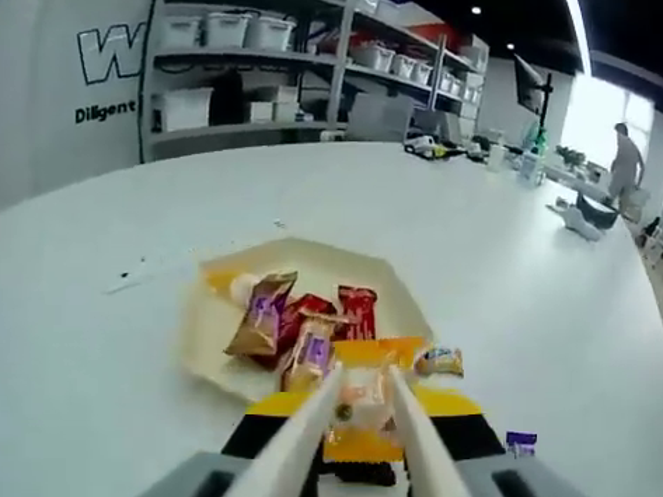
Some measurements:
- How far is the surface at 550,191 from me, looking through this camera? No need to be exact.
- ~1.0 m
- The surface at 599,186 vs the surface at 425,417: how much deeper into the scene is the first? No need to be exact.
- ~2.1 m
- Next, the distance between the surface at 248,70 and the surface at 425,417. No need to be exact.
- ~2.8 m
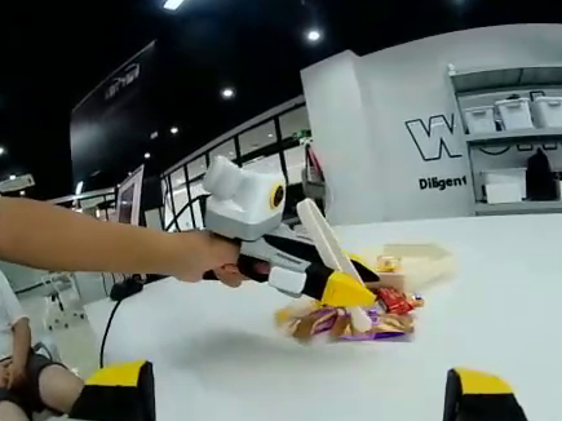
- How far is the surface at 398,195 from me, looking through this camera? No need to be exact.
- ~2.7 m
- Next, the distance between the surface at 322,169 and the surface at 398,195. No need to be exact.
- ~0.9 m
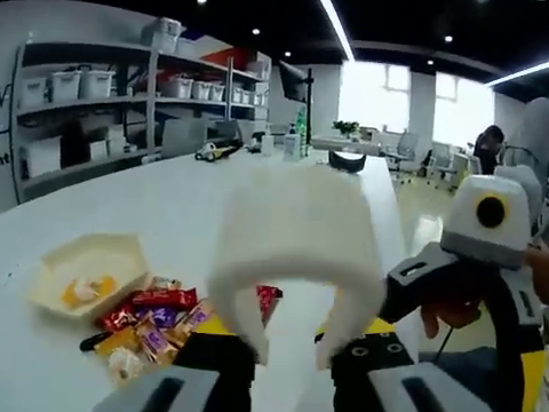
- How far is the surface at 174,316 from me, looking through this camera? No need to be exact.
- ~0.2 m
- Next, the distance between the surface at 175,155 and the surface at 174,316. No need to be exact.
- ~2.1 m
